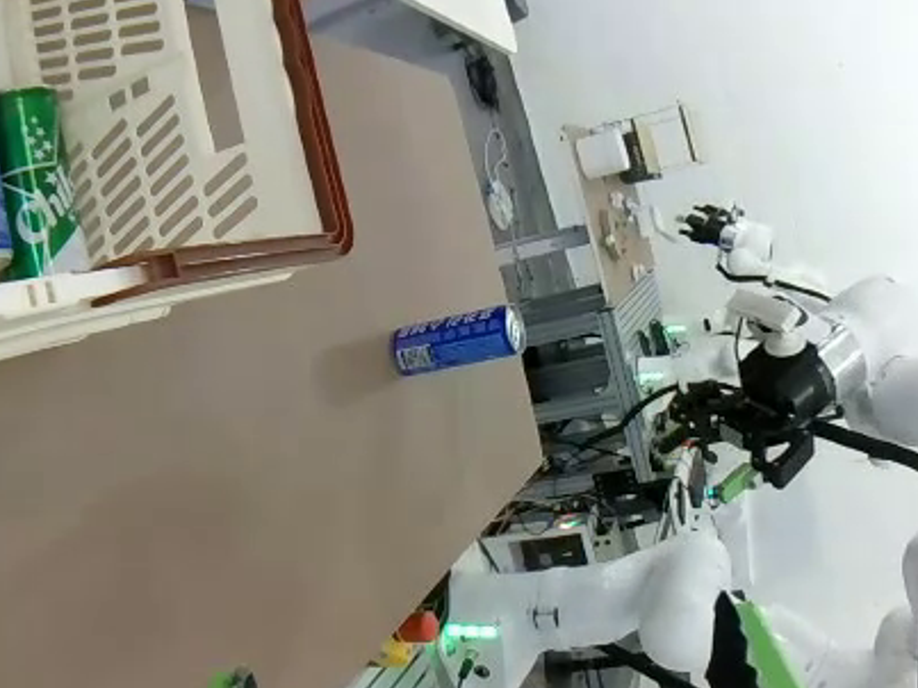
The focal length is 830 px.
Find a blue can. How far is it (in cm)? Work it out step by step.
Position in the image: (481, 336)
Edges: (395, 353), (522, 327)
Span in the image = sqrt((522 - 395)**2 + (353 - 327)**2) = 130 px
Real span ~ 13.4 cm
Depth = focal length * real span / span in the image = 830 * 13.4 / 130 = 85.6 cm
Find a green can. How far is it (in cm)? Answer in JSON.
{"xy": [46, 228], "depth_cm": 40.0}
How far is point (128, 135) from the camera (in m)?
0.418
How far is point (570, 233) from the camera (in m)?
2.665
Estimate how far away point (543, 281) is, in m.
3.662
